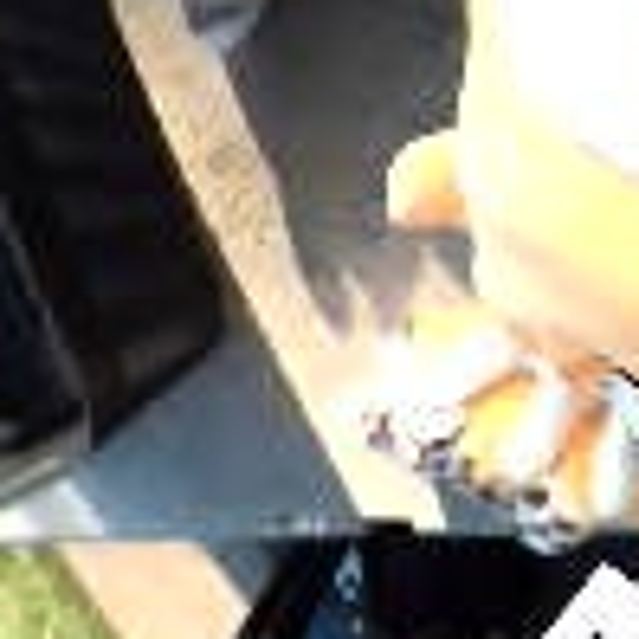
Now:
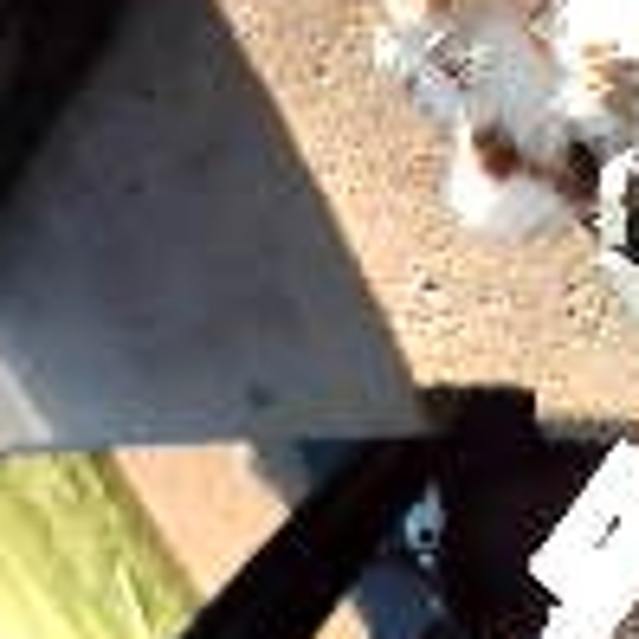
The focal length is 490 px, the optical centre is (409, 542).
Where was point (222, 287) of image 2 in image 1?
[267, 472]
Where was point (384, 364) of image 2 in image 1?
[347, 510]
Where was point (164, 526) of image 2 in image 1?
[99, 596]
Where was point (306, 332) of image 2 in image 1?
[310, 495]
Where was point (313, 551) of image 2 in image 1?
[293, 596]
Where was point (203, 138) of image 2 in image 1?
[265, 410]
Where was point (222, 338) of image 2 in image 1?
[263, 493]
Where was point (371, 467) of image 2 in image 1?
[317, 542]
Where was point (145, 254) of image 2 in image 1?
[221, 450]
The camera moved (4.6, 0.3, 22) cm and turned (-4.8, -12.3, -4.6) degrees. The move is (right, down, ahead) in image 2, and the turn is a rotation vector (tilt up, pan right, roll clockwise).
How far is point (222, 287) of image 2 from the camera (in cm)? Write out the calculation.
In image 1: (267, 472)
Lens distortion: too large to triangulate
Depth by eye ≈ 16.3 cm
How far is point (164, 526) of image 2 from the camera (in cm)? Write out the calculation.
In image 1: (99, 596)
Lens distortion: too large to triangulate
Depth by eye ≈ 149.0 cm
